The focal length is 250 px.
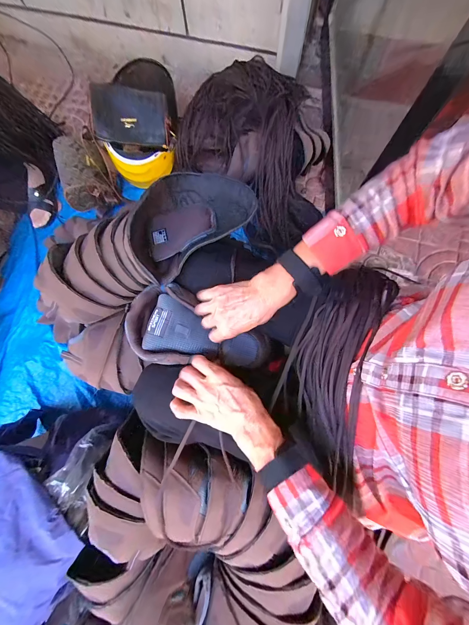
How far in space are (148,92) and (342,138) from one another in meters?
0.621

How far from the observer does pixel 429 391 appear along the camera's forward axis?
18.1 cm

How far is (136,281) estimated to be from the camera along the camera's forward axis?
426mm

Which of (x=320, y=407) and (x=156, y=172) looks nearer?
(x=320, y=407)

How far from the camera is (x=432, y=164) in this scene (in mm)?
233

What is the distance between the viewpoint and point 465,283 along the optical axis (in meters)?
0.176

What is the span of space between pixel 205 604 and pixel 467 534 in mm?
436

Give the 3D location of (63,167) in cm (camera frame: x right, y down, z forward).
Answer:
(-54.4, -45.9, 77.9)

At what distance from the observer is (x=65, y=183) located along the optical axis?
78.4cm

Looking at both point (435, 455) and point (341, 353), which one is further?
point (341, 353)

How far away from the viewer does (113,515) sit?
1.253 feet

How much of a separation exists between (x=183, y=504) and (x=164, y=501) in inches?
1.14

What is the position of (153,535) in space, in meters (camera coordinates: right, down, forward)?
(-0.128, 0.351, 0.387)

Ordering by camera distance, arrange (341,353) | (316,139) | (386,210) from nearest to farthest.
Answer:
(386,210)
(341,353)
(316,139)

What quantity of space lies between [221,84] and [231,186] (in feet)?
1.839

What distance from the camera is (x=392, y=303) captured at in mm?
340

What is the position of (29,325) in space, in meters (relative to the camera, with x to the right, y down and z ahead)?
(-0.678, 0.042, 0.812)

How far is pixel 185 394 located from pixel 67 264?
318 millimetres

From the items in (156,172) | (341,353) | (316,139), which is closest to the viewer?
(341,353)

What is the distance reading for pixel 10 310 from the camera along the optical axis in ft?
2.706

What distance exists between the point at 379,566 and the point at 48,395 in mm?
918

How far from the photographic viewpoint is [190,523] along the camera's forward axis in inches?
14.09

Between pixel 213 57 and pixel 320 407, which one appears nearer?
pixel 320 407
